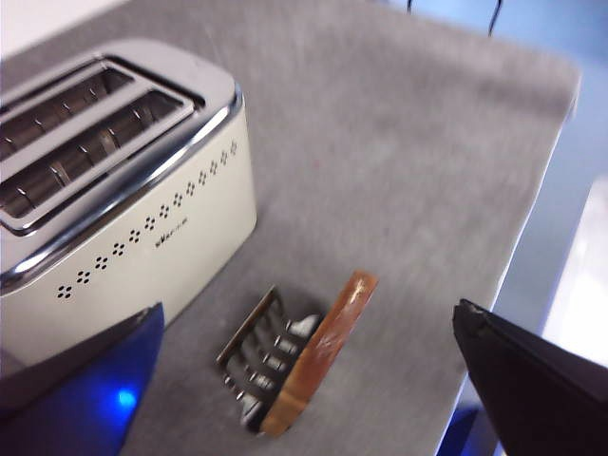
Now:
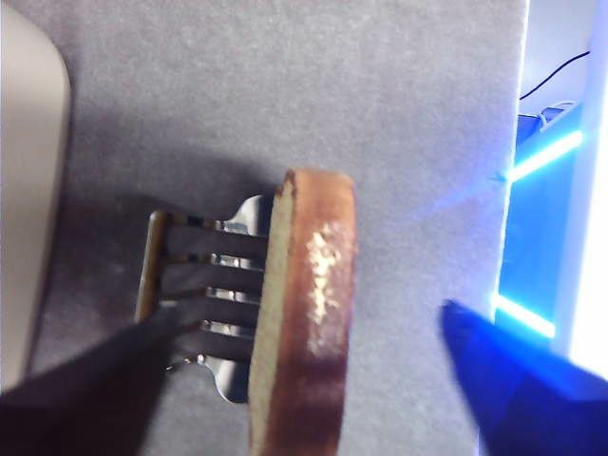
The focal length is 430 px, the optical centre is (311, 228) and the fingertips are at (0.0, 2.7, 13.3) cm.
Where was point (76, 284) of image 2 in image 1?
[195, 320]
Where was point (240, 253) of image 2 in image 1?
[294, 341]
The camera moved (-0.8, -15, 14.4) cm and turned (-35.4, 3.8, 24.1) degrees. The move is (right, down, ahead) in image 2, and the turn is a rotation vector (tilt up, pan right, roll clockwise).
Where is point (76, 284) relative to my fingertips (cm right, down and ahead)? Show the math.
In image 1: (195, 320)
Lens distortion: small
Corrected for the turn = (195, 320) rotated by (35.4, -3.8, -24.1) degrees = (152, 101)
Parallax in y = 101 - 284 = -183 px
Pixels from centre = 101 - 228 = -127 px
Depth = (focal length * move down - pixels from centre * move ahead) / parallax = (430 * (-15) - (-127) * 14.4) / (-183) = (-6450 - (-1828.8)) / (-183) = -4621.2 / (-183) = 25.3 cm
Right of the camera: about -13.7 cm
Down from the camera: about 3.3 cm
Offset = (right, down, depth) - fingertips = (-13.7, 3.3, 25.3) - (0.0, 2.7, 13.3) = (-13.7, 0.6, 12.0) cm
Between the fingers? no
